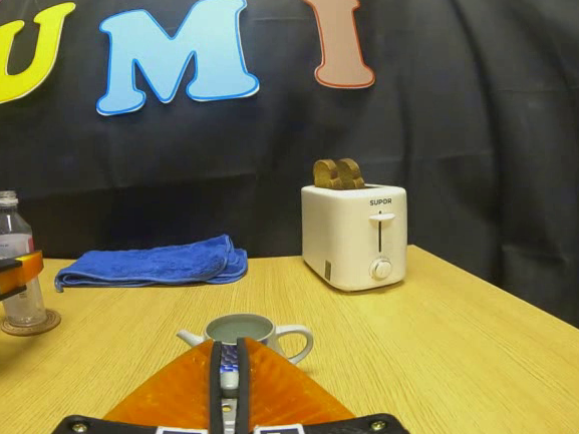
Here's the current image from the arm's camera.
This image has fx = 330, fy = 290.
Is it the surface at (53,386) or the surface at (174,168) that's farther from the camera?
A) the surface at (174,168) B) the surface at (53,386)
A)
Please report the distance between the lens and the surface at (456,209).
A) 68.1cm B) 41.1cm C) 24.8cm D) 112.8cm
A)
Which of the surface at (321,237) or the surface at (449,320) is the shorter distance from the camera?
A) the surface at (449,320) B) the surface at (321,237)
A)
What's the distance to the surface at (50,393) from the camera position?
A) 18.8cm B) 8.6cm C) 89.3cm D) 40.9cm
A)
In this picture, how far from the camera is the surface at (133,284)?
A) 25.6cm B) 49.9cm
B)
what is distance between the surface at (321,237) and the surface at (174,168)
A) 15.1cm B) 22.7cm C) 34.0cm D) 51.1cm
C)
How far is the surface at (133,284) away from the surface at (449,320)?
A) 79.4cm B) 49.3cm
B)
